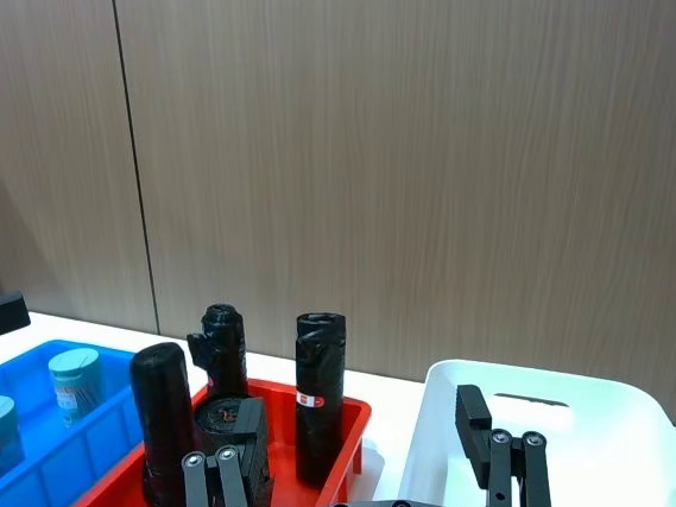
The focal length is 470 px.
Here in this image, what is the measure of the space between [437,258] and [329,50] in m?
0.28

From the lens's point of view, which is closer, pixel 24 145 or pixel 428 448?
pixel 428 448

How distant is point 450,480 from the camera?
1.487ft

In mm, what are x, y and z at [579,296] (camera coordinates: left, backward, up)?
(-275, -523, -49)

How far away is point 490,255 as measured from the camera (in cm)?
54.5

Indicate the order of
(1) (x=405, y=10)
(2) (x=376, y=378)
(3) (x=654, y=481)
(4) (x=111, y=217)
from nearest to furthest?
(3) (x=654, y=481) < (1) (x=405, y=10) < (2) (x=376, y=378) < (4) (x=111, y=217)

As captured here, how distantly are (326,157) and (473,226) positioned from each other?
0.20 m

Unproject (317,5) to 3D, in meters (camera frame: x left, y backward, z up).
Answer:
(0.023, -0.531, 0.281)

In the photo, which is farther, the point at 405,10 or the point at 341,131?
the point at 341,131

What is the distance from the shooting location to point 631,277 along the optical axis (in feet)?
1.63

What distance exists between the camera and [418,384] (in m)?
0.62

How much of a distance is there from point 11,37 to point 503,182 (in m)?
0.71

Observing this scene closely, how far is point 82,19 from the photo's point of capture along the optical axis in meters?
0.63

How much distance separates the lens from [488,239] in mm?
540

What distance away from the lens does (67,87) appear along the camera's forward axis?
0.67m

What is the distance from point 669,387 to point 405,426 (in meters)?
0.30

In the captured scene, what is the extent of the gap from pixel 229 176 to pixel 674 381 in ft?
1.95

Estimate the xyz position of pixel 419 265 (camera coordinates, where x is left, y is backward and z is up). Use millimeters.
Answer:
(-102, -577, -15)

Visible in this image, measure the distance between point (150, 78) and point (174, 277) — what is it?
0.919 feet

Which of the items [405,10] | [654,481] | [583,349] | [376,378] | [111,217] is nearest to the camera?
[654,481]

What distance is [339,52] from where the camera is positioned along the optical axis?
0.54 metres

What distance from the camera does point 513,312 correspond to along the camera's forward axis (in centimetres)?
55.5

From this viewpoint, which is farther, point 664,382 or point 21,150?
point 21,150
